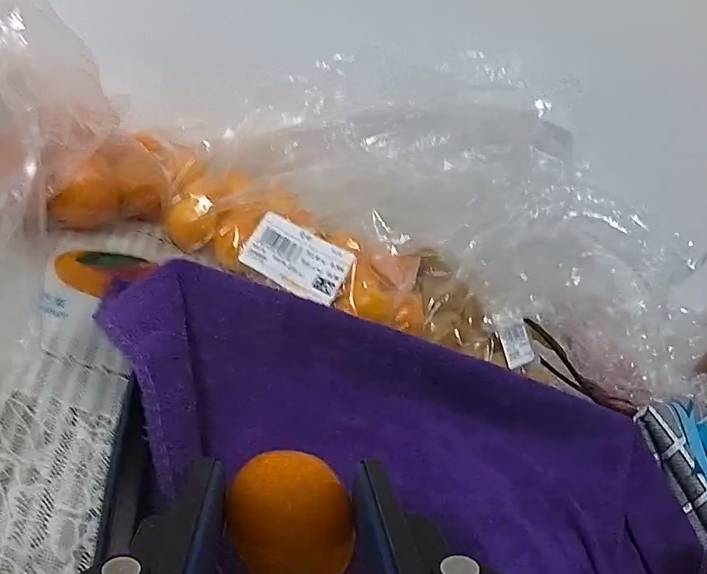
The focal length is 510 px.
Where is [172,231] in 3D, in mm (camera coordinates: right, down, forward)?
(-102, -33, 276)

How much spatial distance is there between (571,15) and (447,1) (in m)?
0.110

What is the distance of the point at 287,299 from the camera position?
8.65 inches

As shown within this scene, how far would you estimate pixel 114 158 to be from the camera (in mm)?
263

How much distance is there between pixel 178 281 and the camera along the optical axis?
0.190 meters

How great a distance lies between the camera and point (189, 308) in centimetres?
19.6

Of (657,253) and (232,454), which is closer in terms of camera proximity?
(232,454)

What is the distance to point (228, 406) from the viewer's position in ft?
0.624

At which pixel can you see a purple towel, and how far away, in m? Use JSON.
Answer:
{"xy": [379, 398], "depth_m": 0.239}

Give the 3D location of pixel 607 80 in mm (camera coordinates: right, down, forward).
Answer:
(222, -181, 376)

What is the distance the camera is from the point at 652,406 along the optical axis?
0.320 meters

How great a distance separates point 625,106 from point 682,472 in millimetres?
304

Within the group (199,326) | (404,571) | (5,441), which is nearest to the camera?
(404,571)

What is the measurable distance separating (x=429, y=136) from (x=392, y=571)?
32.4 cm

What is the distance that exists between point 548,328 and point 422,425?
16.4 centimetres

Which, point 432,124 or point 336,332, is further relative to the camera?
point 432,124

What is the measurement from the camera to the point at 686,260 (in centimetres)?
35.5

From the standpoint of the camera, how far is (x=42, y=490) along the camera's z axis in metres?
0.127
